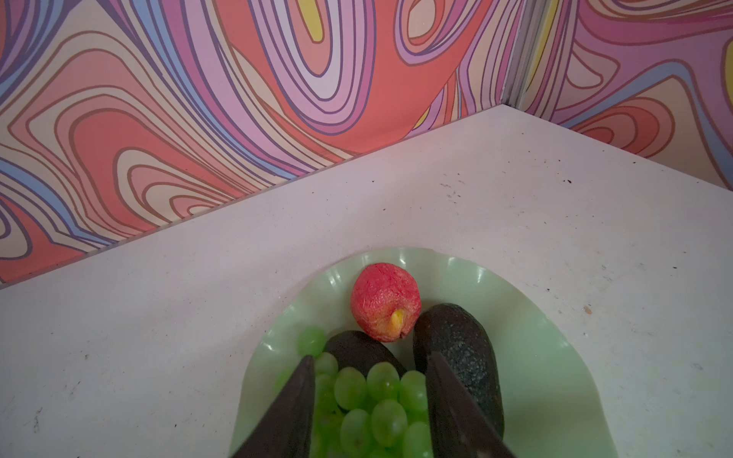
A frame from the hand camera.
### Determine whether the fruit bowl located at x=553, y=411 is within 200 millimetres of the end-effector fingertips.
Yes.

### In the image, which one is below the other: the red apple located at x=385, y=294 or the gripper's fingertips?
The gripper's fingertips.

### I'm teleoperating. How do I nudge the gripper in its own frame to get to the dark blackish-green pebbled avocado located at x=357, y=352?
6 millimetres left / 74 millimetres down / 67 millimetres forward.

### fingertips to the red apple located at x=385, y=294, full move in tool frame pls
14 millimetres right / 43 millimetres down / 89 millimetres forward.

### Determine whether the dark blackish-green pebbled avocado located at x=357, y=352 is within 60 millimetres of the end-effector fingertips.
No.

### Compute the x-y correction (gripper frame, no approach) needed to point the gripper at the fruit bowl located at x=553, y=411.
123 millimetres right / 90 millimetres down.

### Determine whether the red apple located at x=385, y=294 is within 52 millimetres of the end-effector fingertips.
No.

